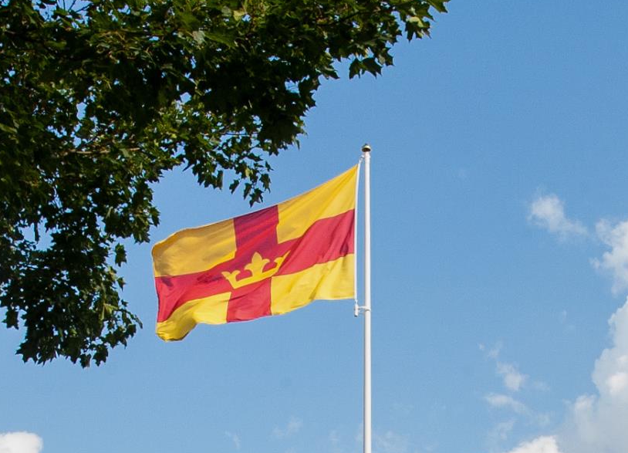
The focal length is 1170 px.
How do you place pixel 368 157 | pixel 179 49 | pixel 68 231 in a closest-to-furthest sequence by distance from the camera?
1. pixel 179 49
2. pixel 68 231
3. pixel 368 157

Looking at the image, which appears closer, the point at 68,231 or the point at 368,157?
the point at 68,231

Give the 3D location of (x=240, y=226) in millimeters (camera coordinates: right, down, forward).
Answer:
(-895, 3, 14138)

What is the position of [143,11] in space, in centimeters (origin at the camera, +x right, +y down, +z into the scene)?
(-130, -163, 898)

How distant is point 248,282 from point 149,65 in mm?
5306

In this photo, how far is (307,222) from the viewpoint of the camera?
557 inches

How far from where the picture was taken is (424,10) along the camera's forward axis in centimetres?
971

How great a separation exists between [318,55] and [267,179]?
354 cm

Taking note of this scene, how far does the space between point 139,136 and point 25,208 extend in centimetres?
154

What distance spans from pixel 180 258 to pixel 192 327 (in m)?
0.91

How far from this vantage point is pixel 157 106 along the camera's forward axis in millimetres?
9100

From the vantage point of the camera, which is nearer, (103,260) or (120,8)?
(120,8)

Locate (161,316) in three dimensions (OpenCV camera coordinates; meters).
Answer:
(-1.84, 1.08, 14.02)

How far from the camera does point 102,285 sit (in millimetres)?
12980

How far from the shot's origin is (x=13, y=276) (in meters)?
12.8

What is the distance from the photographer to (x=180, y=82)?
896 cm

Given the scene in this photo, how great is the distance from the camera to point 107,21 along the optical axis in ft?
29.0

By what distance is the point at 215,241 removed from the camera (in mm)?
14138

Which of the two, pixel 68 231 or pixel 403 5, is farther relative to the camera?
pixel 68 231

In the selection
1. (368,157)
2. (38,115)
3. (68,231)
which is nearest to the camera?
(38,115)

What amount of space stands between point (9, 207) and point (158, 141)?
83.2 inches

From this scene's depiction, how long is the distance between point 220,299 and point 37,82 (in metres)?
4.41

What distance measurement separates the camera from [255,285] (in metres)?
13.9
